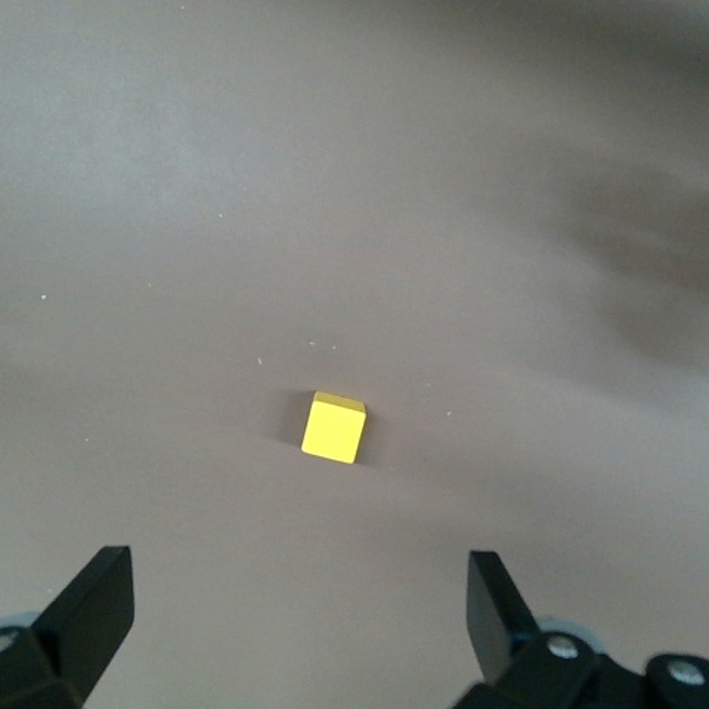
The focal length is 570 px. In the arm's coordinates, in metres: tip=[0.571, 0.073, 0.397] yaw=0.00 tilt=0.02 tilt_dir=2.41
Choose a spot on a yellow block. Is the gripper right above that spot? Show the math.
Yellow block: at (336, 429)
Going straight down, the gripper lands at: (335, 376)
Error right in the image ≈ 0.000 m
Error up in the image ≈ -0.043 m
Image right, in the arm's axes = (cos(yaw), sin(yaw)) = (cos(0.00), sin(0.00)) = (1.000, 0.000)
Image up, in the arm's axes = (-sin(yaw), cos(yaw)) = (0.000, 1.000)
Move = error right × image right + error up × image up = 0.000 × (1.000, 0.000) + (-0.043) × (0.000, 1.000) = (0.000, -0.043) m
New position = tip + move = (0.571, 0.073) + (0.000, -0.043) = (0.571, 0.030) m
Distance to move = √(0.000² + (-0.043)²) = 0.043 m
Lined up (within 0.02 m)? 0.043 ≥ 0.02, so no
